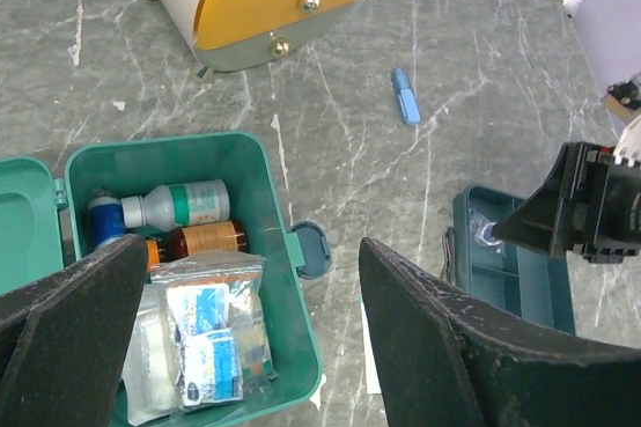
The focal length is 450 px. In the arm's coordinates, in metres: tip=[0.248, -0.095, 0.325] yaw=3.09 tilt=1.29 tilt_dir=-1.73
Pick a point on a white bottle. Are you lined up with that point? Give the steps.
White bottle: pixel (171, 206)
Spot straight below the gripper: (176, 326)
Offset right in the picture ≈ -0.010 m
Offset up in the picture ≈ 0.111 m
Picture right, in the arm's axes = (cos(yaw), sin(yaw)) = (cos(3.09), sin(3.09)) = (-0.999, 0.052)
Picture up, in the arm's axes = (-sin(yaw), cos(yaw)) = (-0.052, -0.999)
Move = offset right · picture right + offset up · picture up = -0.010 · (-0.999, 0.052) + 0.111 · (-0.052, -0.999) = (0.004, -0.111) m
Target = tip + move = (0.248, -0.095) + (0.004, -0.111) = (0.252, -0.206) m
Length of the move = √(0.004² + (-0.111)²) = 0.111 m
Lined up (within 0.02 m)? 0.111 ≥ 0.02, so no
